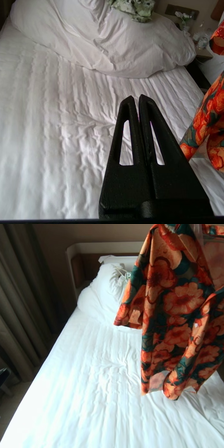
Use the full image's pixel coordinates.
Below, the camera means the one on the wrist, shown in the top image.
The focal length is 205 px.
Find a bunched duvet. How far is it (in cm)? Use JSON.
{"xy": [106, 35], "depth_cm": 104.1}
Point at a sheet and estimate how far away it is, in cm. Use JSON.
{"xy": [41, 121], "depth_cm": 78.3}
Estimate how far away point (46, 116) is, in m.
0.808
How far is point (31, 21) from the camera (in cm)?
112.3
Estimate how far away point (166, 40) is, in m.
1.162
